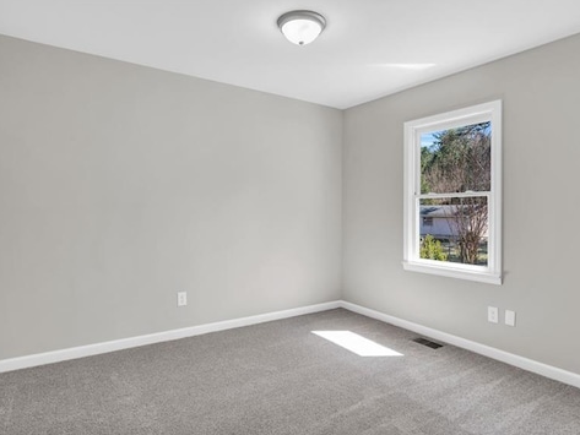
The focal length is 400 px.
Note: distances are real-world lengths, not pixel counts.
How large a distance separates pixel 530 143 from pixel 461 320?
1.61m

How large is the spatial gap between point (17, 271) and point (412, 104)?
3743 mm

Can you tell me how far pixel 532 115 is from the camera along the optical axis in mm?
3002

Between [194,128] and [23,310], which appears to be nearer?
[23,310]

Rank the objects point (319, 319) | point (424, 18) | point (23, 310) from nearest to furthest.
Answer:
point (424, 18) → point (23, 310) → point (319, 319)

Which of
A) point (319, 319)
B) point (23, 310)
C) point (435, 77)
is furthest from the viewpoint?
point (319, 319)

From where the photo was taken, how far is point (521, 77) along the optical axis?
3.07 metres

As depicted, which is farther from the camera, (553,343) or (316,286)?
(316,286)

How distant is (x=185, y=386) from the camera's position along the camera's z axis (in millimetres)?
2782

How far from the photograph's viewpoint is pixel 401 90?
4.07 metres

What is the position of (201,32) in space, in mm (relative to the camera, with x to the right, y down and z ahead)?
(-635, -1336, 2848)

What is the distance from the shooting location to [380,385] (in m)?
2.78

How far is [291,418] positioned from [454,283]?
2024mm

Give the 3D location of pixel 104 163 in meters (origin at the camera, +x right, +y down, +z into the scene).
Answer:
(-1.55, -0.46, 3.37)

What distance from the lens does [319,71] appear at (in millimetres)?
3611

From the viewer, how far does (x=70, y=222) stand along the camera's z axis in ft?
10.6

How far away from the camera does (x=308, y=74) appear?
3693 millimetres

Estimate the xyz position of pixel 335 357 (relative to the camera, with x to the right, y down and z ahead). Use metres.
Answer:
(0.38, 1.15, 3.31)

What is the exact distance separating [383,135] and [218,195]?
6.22 ft

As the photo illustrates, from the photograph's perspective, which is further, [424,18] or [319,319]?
[319,319]

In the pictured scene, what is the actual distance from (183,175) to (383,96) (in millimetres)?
2287

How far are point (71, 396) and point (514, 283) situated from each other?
10.8ft

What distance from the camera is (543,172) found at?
9.67 feet
